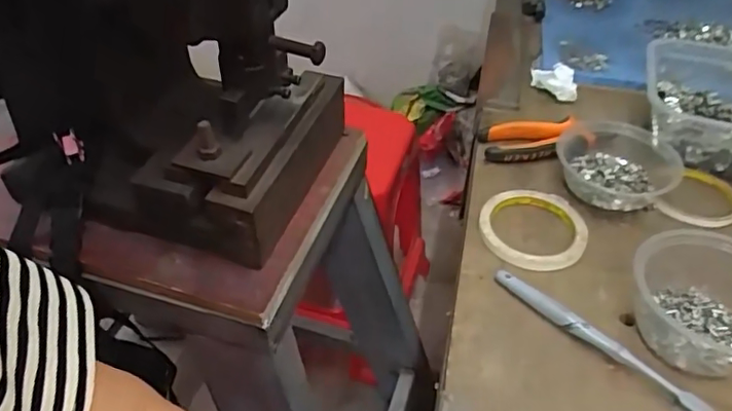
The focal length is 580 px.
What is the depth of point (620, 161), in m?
0.565
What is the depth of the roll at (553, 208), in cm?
54.2
